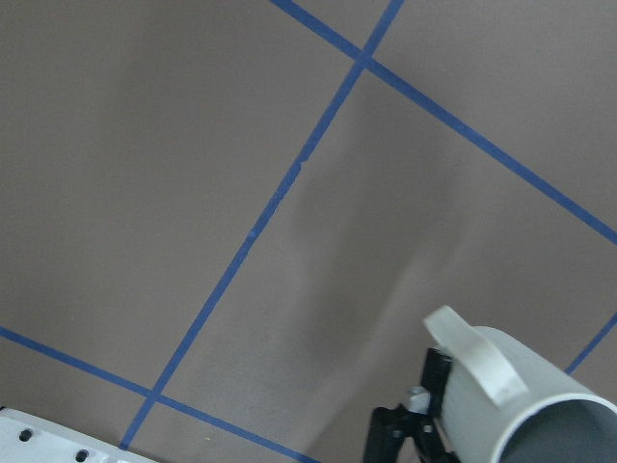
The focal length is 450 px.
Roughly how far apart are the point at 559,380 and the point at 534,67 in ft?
0.932

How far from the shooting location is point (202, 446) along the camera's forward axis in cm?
50.4

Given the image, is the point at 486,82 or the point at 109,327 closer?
the point at 486,82

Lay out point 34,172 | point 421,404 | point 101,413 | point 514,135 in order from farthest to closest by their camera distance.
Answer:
point 101,413 → point 514,135 → point 34,172 → point 421,404

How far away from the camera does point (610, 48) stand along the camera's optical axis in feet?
1.311

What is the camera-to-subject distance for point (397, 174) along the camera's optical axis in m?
0.421

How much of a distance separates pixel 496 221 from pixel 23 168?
439 mm

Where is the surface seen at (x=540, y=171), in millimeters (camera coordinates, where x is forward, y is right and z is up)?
(433, 223, 61)

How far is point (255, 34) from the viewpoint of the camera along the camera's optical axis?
370 mm

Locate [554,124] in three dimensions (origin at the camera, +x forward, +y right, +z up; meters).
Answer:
(0.418, 0.230, 0.102)

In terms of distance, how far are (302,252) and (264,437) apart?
22.8cm

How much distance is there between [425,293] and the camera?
0.466 metres

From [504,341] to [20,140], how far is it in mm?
411

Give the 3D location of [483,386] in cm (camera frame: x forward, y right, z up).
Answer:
(24.4, 9.5, -8.3)

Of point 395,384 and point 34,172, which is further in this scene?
point 395,384

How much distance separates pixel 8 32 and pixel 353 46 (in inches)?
10.92

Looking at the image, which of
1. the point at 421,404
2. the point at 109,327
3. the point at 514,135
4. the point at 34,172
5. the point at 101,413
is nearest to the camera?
the point at 421,404

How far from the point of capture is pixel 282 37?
0.372m

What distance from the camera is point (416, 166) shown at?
420 mm

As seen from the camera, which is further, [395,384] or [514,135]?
[395,384]

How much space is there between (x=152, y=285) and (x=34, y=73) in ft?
0.681

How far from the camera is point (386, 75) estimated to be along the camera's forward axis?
390mm

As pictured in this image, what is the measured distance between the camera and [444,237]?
17.59 inches
